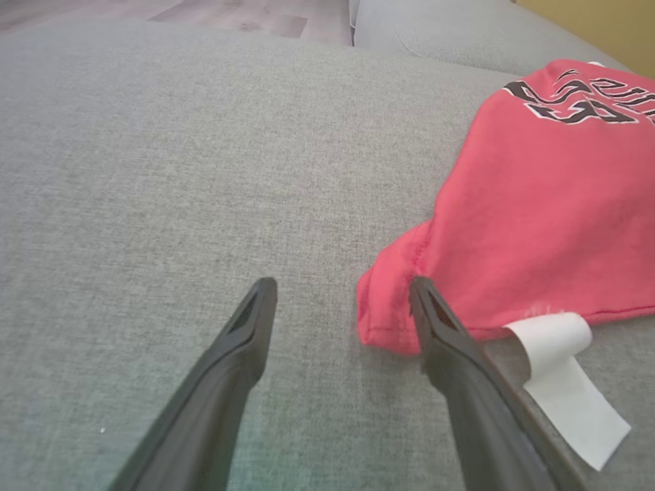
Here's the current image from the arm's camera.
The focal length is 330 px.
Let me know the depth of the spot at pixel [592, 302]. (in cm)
~13.3 cm
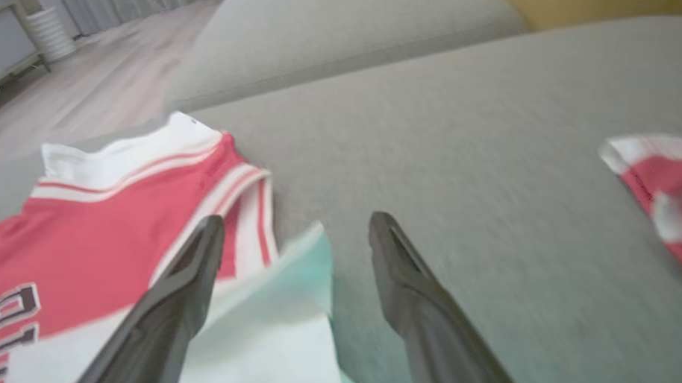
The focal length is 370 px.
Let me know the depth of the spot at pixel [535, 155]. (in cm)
~21.2 cm
